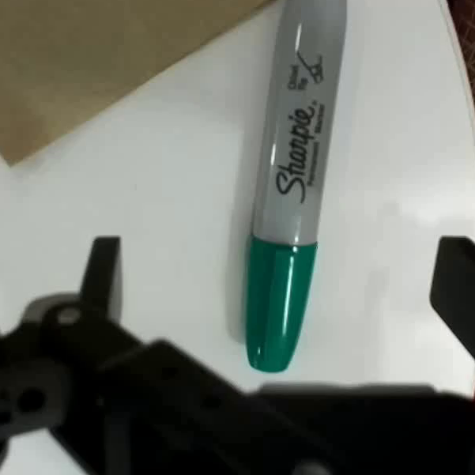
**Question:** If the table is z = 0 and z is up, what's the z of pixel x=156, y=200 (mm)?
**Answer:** Approx. 0 mm

